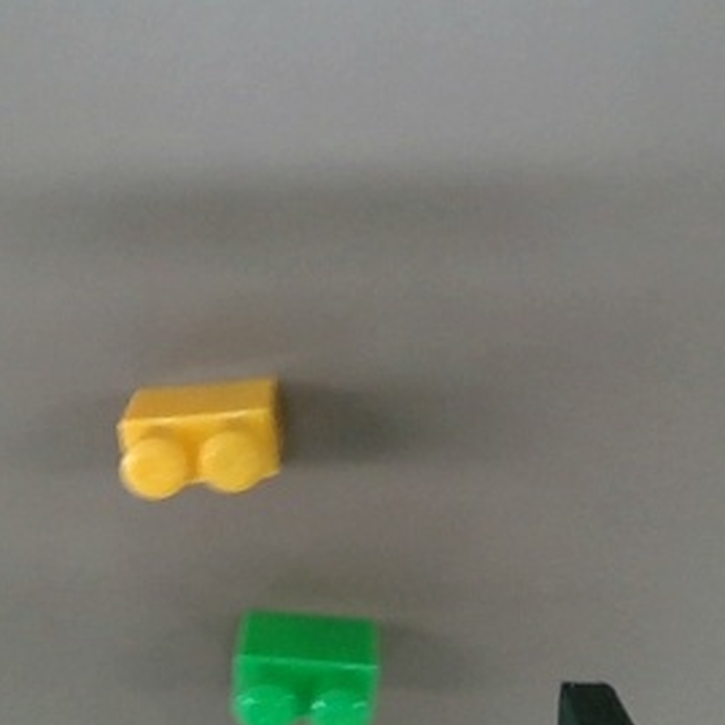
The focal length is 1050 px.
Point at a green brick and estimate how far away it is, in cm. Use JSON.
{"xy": [303, 664], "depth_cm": 46.6}
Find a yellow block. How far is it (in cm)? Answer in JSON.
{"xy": [214, 435], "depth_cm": 42.6}
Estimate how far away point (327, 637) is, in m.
0.486
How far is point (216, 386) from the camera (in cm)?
45.9
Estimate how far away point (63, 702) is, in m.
0.517
